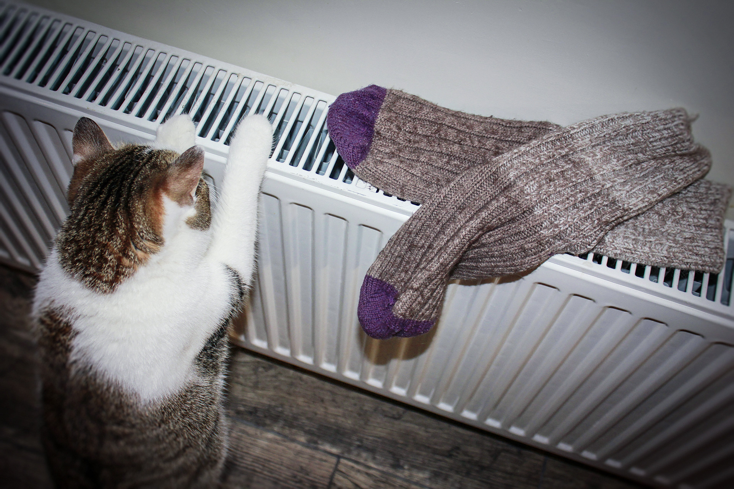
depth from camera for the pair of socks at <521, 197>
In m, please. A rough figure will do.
0.52
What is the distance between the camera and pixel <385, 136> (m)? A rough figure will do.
0.56
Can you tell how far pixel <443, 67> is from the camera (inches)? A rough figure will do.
24
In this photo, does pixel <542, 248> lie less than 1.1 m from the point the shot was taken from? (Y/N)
Y
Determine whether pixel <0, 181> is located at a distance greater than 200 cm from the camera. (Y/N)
N
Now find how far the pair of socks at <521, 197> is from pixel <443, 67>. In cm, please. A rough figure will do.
20
